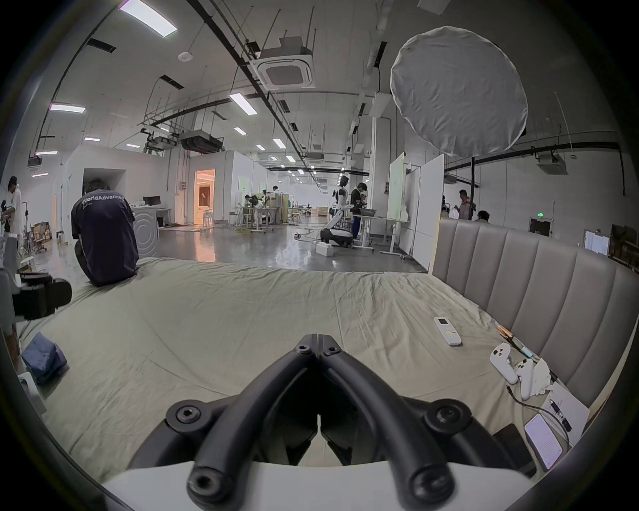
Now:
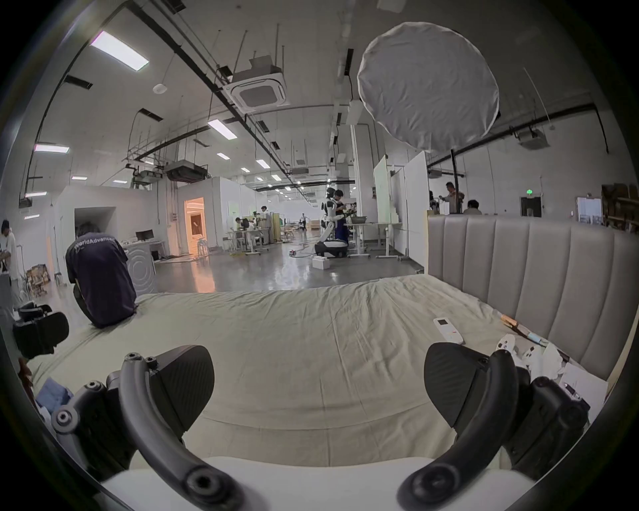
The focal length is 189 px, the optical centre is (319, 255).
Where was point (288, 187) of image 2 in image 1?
[300, 170]
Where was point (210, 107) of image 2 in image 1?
[233, 80]
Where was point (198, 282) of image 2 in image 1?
[199, 252]
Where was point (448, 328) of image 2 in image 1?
[447, 328]
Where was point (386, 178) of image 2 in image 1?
[402, 175]
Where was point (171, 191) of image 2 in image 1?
[183, 159]
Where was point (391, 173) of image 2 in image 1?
[407, 171]
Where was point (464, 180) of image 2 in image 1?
[478, 190]
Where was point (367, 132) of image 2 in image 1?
[389, 127]
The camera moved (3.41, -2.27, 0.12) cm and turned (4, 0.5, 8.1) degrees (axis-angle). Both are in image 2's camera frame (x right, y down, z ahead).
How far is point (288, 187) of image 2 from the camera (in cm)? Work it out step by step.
In image 1: (300, 170)
Lens distortion: small
Without the rotation = (300, 170) rotated by (-4, -0.5, -8.1) degrees = (288, 189)
Disparity in y = 189 − 187 = 2 px, too small to triangulate
Depth by eye ≈ 707.1 cm
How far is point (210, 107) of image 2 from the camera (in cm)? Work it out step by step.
In image 1: (233, 80)
Lens distortion: too large to triangulate
Depth by eye ≈ 349.8 cm
